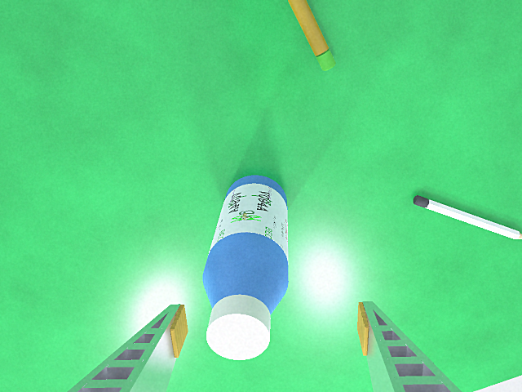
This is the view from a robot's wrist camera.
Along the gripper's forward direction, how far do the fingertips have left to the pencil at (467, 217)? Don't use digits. Sixteen centimetres
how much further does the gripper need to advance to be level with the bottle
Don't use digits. Five centimetres
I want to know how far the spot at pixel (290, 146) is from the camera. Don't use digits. Twenty-eight centimetres
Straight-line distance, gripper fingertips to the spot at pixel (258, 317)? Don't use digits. Three centimetres
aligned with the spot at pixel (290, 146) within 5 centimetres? Yes
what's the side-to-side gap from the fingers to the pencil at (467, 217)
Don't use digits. Right by fifteen centimetres
